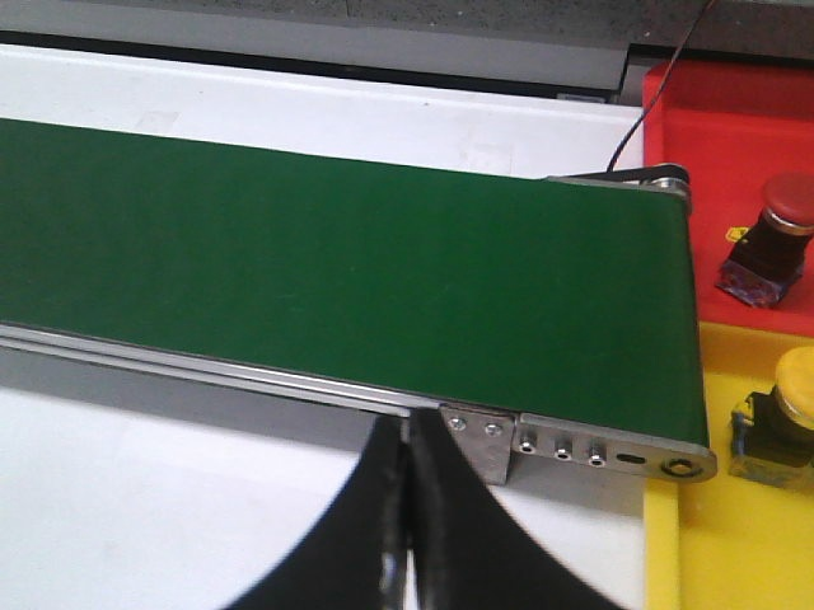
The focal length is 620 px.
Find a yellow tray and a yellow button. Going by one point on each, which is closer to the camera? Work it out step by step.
Yellow tray: at (730, 539), depth ≈ 29.4 cm
Yellow button: at (795, 367), depth ≈ 26.4 cm
Comparison: 26.4 < 29.4
Closer: yellow button
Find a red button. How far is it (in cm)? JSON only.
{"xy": [786, 191], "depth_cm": 32.9}
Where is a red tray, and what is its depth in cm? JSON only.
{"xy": [735, 123], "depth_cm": 48.5}
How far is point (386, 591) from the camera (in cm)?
6.3
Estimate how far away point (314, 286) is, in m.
0.313
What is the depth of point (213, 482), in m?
0.326
